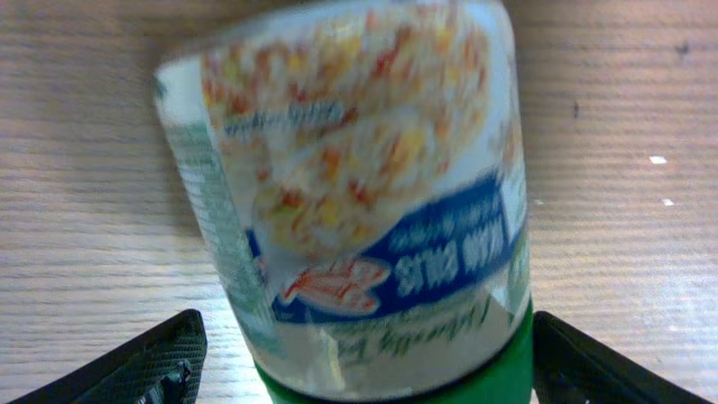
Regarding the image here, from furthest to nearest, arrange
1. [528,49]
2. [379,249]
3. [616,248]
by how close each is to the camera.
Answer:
[616,248]
[528,49]
[379,249]

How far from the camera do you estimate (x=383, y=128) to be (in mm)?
64

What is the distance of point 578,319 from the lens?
14.2 cm

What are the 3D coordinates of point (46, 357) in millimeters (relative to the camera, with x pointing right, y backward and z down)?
(-106, -121, 52)

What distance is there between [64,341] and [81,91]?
0.272ft

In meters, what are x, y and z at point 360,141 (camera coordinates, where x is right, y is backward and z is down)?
(0.000, -0.064, -0.011)

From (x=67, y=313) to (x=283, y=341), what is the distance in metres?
0.094

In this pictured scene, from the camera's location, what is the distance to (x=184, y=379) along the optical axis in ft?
0.284

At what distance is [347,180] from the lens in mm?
64

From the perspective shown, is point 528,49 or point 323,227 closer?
point 323,227

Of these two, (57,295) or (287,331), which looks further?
(57,295)

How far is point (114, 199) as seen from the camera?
10.8 centimetres

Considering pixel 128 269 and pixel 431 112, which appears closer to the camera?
pixel 431 112

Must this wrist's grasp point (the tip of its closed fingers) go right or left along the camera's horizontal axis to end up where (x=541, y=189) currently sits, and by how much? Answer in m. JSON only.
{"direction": "right", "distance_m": 0.061}

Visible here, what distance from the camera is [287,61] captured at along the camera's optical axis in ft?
0.210

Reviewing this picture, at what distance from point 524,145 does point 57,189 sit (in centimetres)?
14.2

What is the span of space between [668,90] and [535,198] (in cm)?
5.4

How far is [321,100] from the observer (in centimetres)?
6.4

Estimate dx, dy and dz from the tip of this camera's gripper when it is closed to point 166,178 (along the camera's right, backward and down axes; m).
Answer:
(-0.057, -0.012, -0.041)

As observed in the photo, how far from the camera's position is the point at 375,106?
0.065 m

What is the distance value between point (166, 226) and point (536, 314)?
108mm

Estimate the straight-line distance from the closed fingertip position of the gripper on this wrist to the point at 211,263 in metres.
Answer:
0.055

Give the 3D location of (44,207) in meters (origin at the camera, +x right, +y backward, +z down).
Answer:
(-0.094, -0.106, 0.001)

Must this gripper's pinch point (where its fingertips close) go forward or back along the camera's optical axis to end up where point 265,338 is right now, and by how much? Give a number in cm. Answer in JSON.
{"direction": "back", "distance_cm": 2.3}

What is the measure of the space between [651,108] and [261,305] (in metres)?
0.134

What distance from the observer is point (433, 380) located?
0.068 metres

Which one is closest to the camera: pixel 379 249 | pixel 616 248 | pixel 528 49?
pixel 379 249
